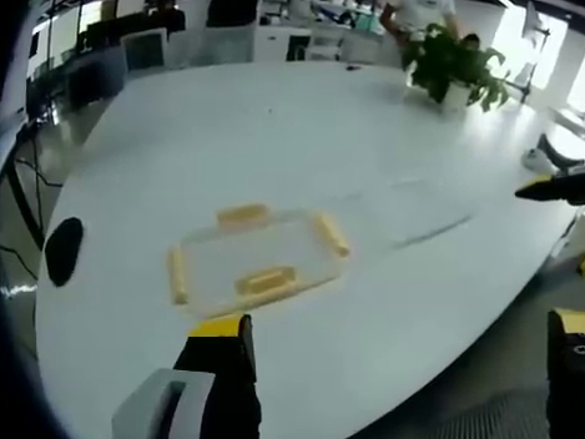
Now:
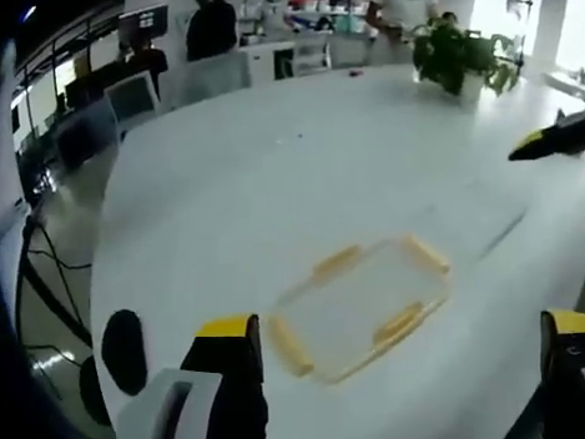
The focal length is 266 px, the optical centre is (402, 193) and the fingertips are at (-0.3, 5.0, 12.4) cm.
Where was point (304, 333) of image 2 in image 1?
[192, 271]
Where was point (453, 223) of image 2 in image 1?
[375, 213]
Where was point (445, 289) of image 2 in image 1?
[337, 269]
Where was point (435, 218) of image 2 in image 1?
[360, 205]
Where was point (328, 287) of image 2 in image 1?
[229, 238]
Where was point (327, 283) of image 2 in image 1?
[229, 235]
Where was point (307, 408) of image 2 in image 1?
[169, 333]
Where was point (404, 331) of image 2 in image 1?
[277, 292]
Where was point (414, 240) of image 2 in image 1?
[324, 218]
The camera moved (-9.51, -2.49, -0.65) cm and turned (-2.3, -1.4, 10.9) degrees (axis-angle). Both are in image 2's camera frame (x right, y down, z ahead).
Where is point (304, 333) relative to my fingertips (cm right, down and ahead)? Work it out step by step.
In image 1: (192, 271)
Lens distortion: too large to triangulate
Estimated depth ≈ 21.6 cm
Right of the camera ≈ -9.3 cm
Down from the camera ≈ 13.4 cm
From the fingertips = (right, down, depth) - fingertips = (-9.3, 13.4, 21.6) - (-0.3, 5.0, 12.4) = (-9.0, 8.4, 9.2) cm
If I closed now, would that point be between the fingertips? no
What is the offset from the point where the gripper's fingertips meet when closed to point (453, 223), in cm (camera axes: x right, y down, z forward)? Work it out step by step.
In image 1: (375, 213)
Lens distortion: small
Without the rotation = (375, 213) rotated by (2.3, 1.4, -10.9) degrees = (385, 206)
Parallax in x = 385 - 453 = -68 px
Pixels from centre = 385 - 402 = -17 px
Depth = (focal length · move right - pixels from centre · move ahead) / parallax = (266 · (-9.51) - (-17) · (-0.65)) / (-68) = (-2529.66 - 11.05) / (-68) = -2540.71 / (-68) = 37.4 cm
Right of the camera ≈ 7.3 cm
Down from the camera ≈ 4.4 cm
From the fingertips = (right, down, depth) - fingertips = (7.3, 4.4, 37.4) - (-0.3, 5.0, 12.4) = (7.6, -0.6, 25.0) cm
If I closed now, would that point be between the fingertips? no
